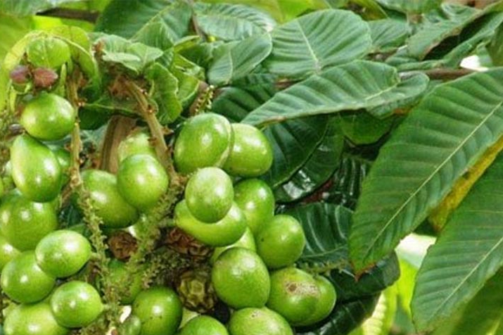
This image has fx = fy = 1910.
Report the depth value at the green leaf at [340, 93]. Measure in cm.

96.4 centimeters

